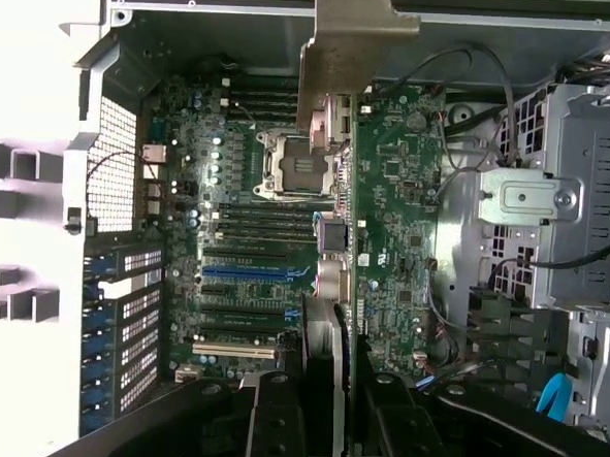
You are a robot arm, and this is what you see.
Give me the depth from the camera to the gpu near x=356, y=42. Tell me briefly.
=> 3.8 inches, roughly.
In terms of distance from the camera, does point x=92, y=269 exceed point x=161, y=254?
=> no
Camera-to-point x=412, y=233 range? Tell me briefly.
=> Somewhere near 16.8 inches.
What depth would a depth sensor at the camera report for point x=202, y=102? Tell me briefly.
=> Close to 16.8 inches.
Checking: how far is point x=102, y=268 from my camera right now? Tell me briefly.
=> It's roughly 12.2 inches from the lens.
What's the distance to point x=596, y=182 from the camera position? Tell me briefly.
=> Roughly 13.6 inches from the viewpoint.
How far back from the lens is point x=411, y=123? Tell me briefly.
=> 16.6 inches, roughly.
